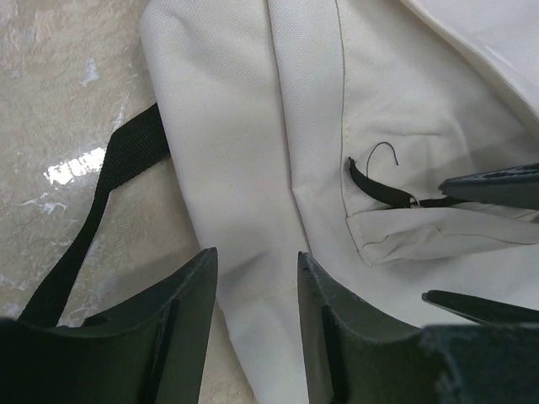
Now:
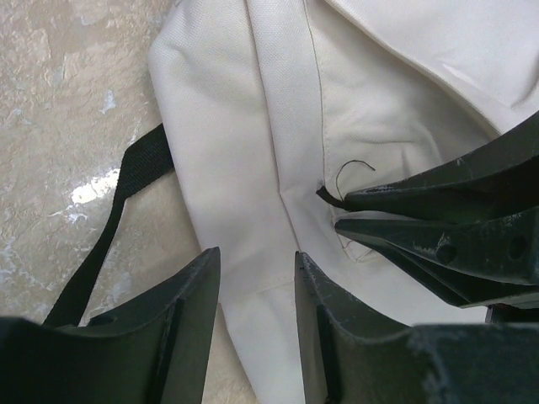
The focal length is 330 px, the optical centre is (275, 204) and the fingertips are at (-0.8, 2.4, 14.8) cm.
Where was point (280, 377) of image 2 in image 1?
[283, 382]
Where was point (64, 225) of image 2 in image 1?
[38, 216]
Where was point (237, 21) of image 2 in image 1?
out of view
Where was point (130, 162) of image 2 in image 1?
[117, 147]
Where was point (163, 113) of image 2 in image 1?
[159, 93]
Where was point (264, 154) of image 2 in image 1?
[275, 144]
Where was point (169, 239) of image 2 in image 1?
[161, 232]
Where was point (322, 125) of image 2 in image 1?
[342, 113]
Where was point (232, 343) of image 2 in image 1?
[232, 349]
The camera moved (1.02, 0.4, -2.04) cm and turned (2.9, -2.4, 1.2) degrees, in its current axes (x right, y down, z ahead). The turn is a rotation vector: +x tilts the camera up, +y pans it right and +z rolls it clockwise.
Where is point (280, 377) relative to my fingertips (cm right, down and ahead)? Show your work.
In image 1: (283, 382)
Lens distortion: small
Corrected for the turn = (283, 382) rotated by (-2.9, 2.4, -1.2) degrees = (301, 404)
Parallax in y = 404 − 377 = 27 px
Pixels from centre = 404 − 204 = 200 px
Depth = (focal length × move down − pixels from centre × move ahead) ÷ parallax = (330 × 0.4 − 200 × (-2.04)) ÷ 27 = (132 − (-408)) ÷ 27 = 540 ÷ 27 = 20.0 cm
Right of the camera = (x − centre x) × depth ÷ focal length = (280 − 275) × 20.0 ÷ 330 = 0.3 cm
Down from the camera = (y − centre y) × depth ÷ focal length = (377 − 204) × 20.0 ÷ 330 = 10.5 cm
Offset = (right, down, depth) − fingertips = (0.3, 10.5, 20.0) − (-0.8, 2.4, 14.8) = (1.1, 8.1, 5.2) cm
Would the fingertips close on that exact spot? no
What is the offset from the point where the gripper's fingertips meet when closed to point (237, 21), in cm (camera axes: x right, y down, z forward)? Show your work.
In image 1: out of view, so can't triangulate
Estimated depth ≈ 16.2 cm
Right of the camera = (x − centre x) × depth ÷ focal length = (237 − 275) × 16.2 ÷ 330 = -1.9 cm
Down from the camera = (y − centre y) × depth ÷ focal length = (21 − 204) × 16.2 ÷ 330 = -9.0 cm
Offset = (right, down, depth) − fingertips = (-1.9, -9.0, 16.2) − (-0.8, 2.4, 14.8) = (-1.1, -11.4, 1.4) cm
Would the fingertips close on that exact spot? no
